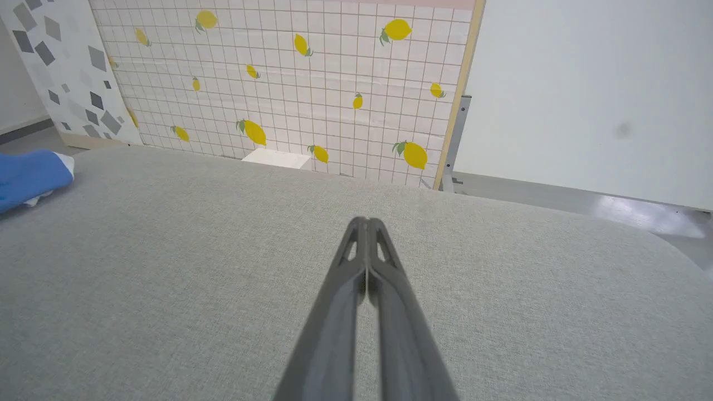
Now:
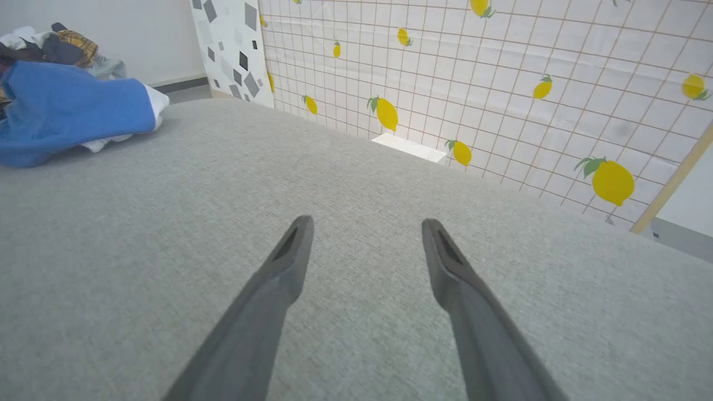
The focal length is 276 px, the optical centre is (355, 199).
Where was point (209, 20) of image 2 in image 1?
[46, 63]
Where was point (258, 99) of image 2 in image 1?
[121, 135]
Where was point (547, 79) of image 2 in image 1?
[358, 95]
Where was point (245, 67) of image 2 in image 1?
[99, 106]
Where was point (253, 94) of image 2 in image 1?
[114, 132]
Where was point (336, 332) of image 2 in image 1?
[224, 245]
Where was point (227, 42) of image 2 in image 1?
[73, 84]
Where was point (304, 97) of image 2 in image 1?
[173, 127]
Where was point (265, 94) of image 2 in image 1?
[129, 130]
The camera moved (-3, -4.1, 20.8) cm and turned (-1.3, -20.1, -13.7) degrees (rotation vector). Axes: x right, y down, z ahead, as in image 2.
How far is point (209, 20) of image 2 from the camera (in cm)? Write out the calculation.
Same point in image 1: (46, 63)
Lens distortion: too large to triangulate
Depth ≈ 119.6 cm
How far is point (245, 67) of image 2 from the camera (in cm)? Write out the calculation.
Same point in image 1: (99, 106)
Lens distortion: too large to triangulate
Depth ≈ 119.6 cm
